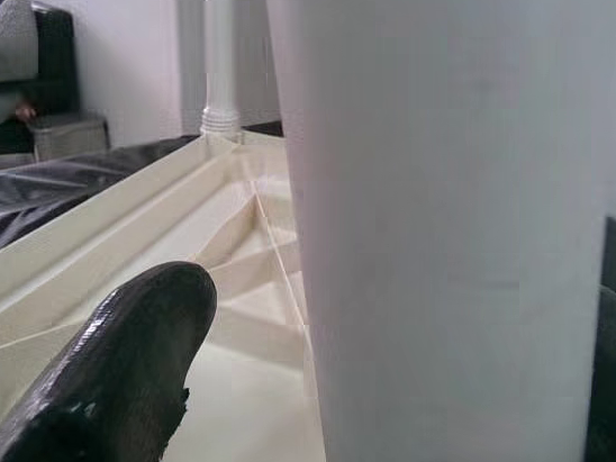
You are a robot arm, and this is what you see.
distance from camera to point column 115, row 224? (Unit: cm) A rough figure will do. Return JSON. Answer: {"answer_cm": 39}
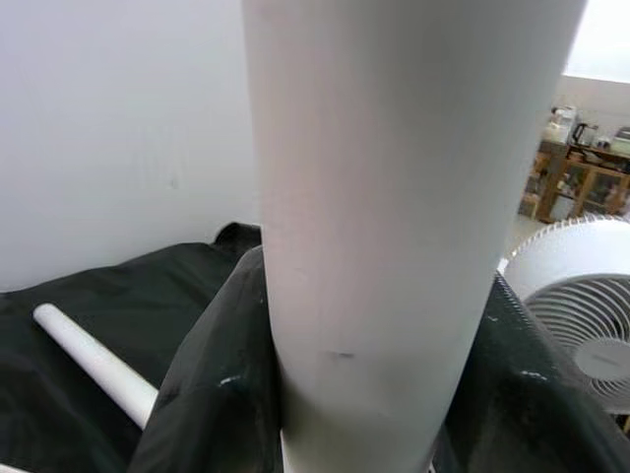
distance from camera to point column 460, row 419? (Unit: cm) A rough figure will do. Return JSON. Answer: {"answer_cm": 6}
